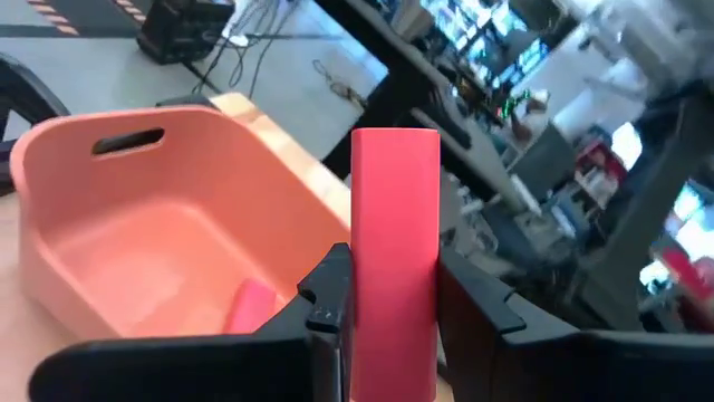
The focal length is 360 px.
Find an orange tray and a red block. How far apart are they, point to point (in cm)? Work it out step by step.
Orange tray: at (167, 233), depth ≈ 24.4 cm
Red block: at (393, 251), depth ≈ 9.2 cm
Difference in the image plane ≈ 13.9 cm
Depth difference = 24.4 - 9.2 = 15.2 cm
Total distance = √(difference in the image plane² + depth difference²) = √(13.9² + 15.2²) = 20.6 cm
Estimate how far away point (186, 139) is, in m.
0.237
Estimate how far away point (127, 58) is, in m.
1.776
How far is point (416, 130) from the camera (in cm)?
9.2
